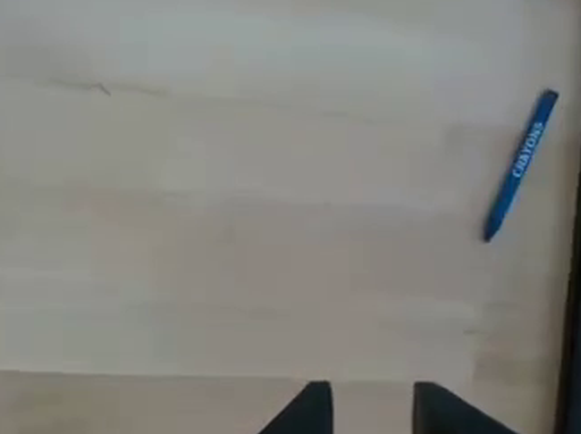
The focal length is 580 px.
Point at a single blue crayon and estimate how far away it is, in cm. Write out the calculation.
Location: (519, 163)
Edge pixels: (486, 239), (551, 90)
Size in the image = sqrt((551 - 486)**2 + (239 - 90)**2) = 163 px
Actual size ~ 9.1 cm
Distance = focal length * actual size / size in the image = 580 * 9.1 / 163 = 32.4 cm
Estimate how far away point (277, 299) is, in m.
0.315
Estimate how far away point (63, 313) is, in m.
0.301
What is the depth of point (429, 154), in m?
0.320
